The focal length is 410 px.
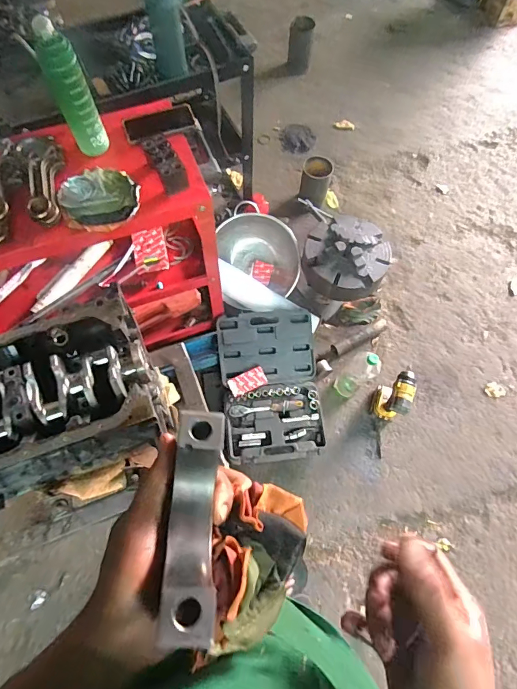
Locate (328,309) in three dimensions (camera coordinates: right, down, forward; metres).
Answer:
(0.275, -0.140, 1.627)

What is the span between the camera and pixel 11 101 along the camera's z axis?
104.9 centimetres

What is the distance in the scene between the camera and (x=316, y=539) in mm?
1338

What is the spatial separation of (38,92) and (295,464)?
131.3 centimetres

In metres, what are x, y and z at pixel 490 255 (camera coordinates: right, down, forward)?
(1.027, -0.394, 1.819)

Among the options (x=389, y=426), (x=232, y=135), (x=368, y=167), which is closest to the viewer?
(x=232, y=135)

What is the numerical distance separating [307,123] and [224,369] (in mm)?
1463

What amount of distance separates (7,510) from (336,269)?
1199mm

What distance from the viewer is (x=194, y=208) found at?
937 mm

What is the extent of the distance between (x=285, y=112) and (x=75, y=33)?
45.88 inches

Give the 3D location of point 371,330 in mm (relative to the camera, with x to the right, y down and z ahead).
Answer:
(442, -53, 1605)

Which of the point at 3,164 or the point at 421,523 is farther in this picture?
the point at 421,523

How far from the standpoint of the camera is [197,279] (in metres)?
1.220

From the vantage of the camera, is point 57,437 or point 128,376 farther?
point 128,376

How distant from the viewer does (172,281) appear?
1243 mm

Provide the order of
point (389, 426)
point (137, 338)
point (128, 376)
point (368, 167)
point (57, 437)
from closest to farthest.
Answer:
point (57, 437) < point (128, 376) < point (137, 338) < point (389, 426) < point (368, 167)

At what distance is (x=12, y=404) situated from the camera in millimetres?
801

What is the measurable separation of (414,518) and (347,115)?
1974 millimetres

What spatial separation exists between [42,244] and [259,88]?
5.892 ft

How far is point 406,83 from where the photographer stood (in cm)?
224.6

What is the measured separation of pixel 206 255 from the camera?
3.679 ft

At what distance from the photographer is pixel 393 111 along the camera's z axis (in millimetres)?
2174

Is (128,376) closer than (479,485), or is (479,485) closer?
(128,376)
